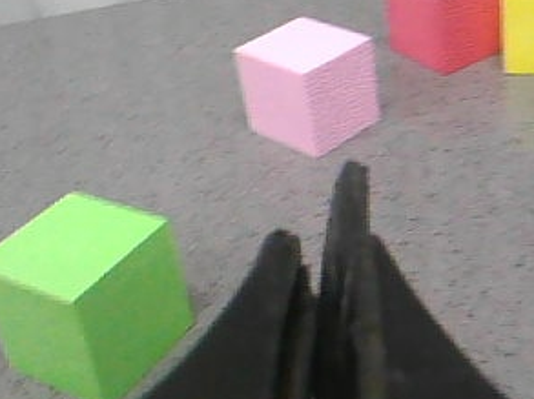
> How far does the camera sit from the pink cube at [305, 71]? I need it in inches. Number only.
20.6
> The green cube at [82, 288] — how wide is it in reality? I need it in inches. Number only.
3.7
> Determine the physical width of the pink cube at [305, 71]. I need it in inches. Number only.
3.3
> Depth reading at the green cube at [82, 288]? I need it in inches. Number only.
14.3
